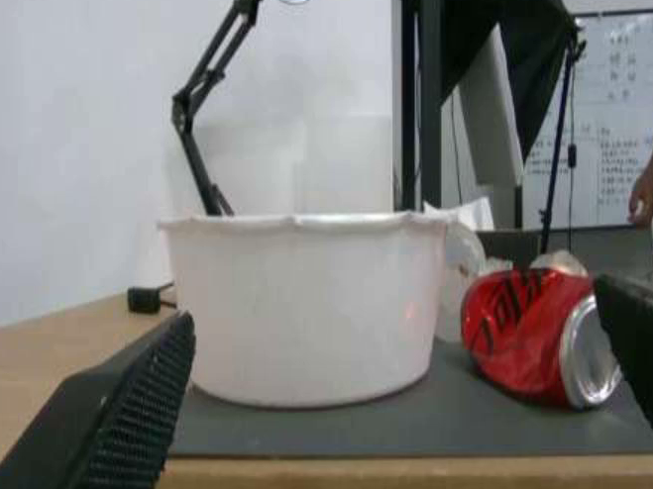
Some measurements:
Input: please estimate depth for the spot at column 69, row 11
I need it in centimetres.
Output: roughly 90.7 cm
Input: So how far away from us is the spot at column 518, row 134 in this picture? I need it in centimetres.
Output: roughly 136.7 cm
Input: Quick sanity check: the spot at column 81, row 437 more than 20 cm out from the camera?
Output: no
Input: What's the camera depth reading for the spot at column 619, row 151? I need it in centimetres.
Output: roughly 253.4 cm
Input: How far apart are the spot at column 81, row 437 and the spot at column 600, row 432 in real space, point to point? I need it in centimetres.
Output: roughly 24.9 cm
